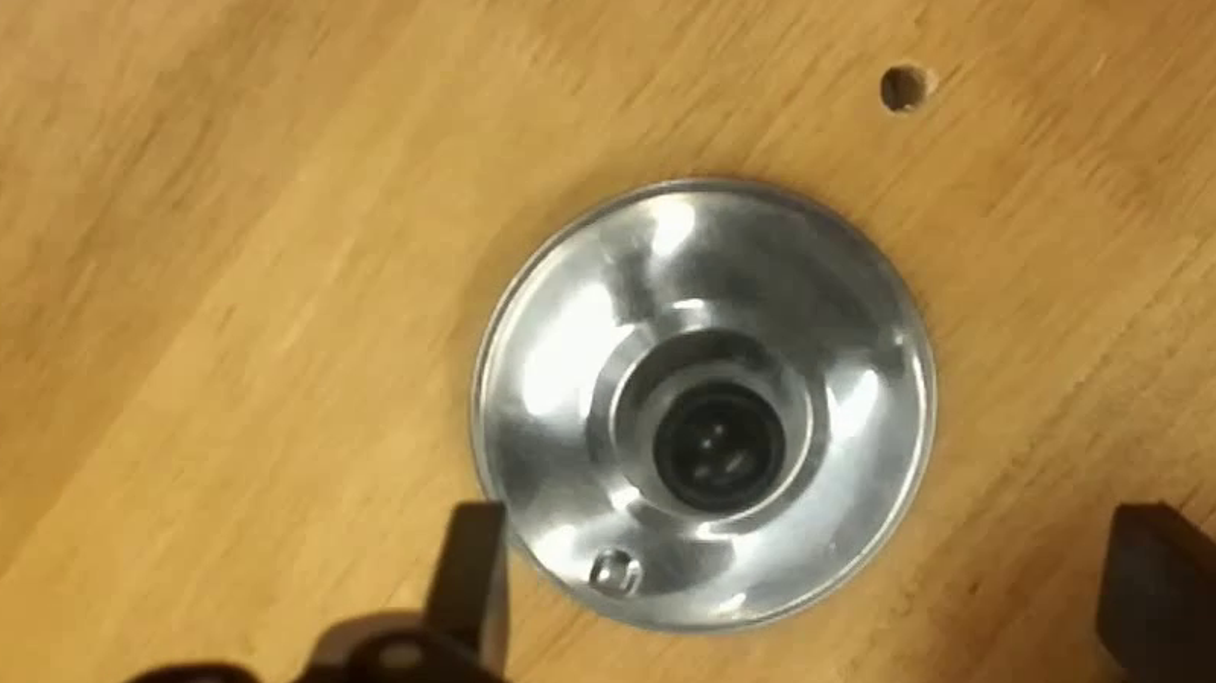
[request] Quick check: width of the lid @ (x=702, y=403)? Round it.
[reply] Just about 9 cm.
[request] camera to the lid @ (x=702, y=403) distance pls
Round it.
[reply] 21 cm or so.
